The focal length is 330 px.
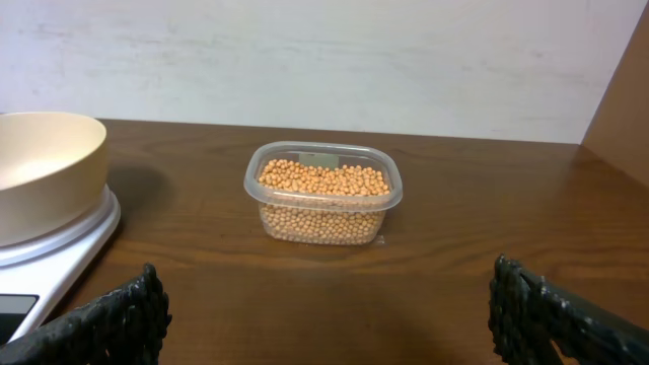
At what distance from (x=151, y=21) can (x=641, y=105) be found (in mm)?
804

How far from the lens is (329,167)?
390 millimetres

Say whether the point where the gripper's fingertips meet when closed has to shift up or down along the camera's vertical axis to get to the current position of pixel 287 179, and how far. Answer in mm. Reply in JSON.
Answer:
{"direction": "up", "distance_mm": 36}

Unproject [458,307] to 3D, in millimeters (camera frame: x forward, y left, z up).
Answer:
(289, -121, -112)

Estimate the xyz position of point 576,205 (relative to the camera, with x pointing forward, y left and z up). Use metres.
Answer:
(0.443, -0.347, -0.033)

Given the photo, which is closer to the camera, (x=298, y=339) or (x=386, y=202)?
(x=298, y=339)

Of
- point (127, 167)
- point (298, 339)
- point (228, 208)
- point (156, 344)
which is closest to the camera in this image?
point (156, 344)

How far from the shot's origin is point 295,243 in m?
0.347

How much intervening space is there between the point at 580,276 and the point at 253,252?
332mm

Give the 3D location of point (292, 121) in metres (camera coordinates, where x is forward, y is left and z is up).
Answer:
(0.605, 0.053, 0.109)

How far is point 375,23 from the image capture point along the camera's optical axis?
52.5 centimetres

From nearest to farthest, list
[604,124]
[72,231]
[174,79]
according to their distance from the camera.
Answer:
[72,231], [174,79], [604,124]

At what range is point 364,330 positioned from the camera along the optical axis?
26.6 cm

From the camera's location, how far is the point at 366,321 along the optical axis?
0.273 m

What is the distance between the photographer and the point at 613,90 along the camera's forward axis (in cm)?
59.0

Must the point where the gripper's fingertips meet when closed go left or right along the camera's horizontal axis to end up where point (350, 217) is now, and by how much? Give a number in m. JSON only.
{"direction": "right", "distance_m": 0.028}

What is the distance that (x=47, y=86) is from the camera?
555mm

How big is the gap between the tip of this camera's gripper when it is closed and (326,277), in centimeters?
22.4

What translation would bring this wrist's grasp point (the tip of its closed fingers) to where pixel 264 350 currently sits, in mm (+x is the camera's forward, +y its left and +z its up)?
(153, 43, -93)

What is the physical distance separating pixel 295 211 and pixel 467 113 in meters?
0.448

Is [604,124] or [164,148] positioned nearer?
[164,148]

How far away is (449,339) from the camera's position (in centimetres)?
26.3

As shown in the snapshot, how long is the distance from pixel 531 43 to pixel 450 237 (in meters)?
0.405

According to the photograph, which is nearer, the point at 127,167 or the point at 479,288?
the point at 479,288

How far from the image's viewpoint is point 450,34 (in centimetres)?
53.8

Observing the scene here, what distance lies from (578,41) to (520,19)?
0.384 ft

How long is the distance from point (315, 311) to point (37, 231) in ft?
0.770
